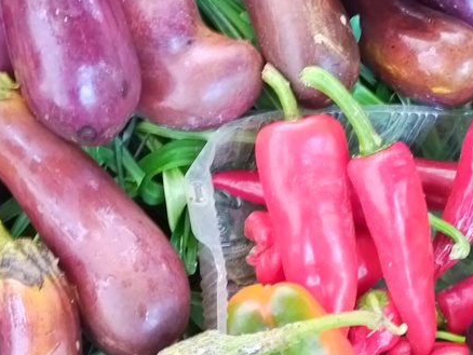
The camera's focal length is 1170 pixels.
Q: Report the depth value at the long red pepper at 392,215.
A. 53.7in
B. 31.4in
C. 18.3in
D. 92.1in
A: C.
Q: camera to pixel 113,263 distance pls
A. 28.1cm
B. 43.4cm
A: B.
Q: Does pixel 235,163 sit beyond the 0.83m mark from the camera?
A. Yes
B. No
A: B.
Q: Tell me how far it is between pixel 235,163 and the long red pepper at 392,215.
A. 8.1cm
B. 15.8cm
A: A.
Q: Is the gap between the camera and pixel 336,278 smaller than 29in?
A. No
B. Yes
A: B.
